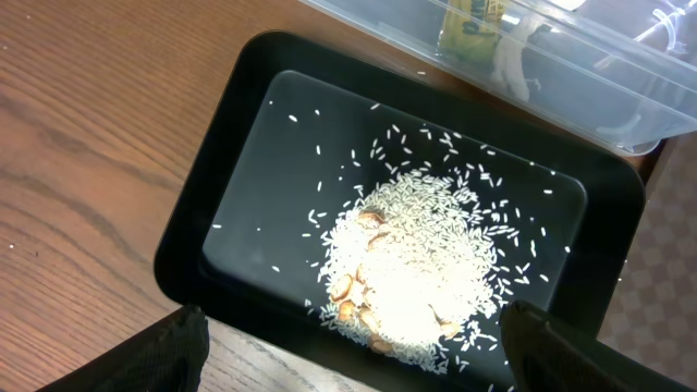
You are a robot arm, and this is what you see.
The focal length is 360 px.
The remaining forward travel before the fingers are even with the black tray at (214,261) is 142 mm.
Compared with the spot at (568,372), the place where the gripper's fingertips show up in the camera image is higher.
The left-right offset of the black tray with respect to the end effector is 101 mm to the left.
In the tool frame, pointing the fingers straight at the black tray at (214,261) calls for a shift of 101 mm to the left and 86 mm down.
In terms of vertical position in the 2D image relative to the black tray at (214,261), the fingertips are further down.
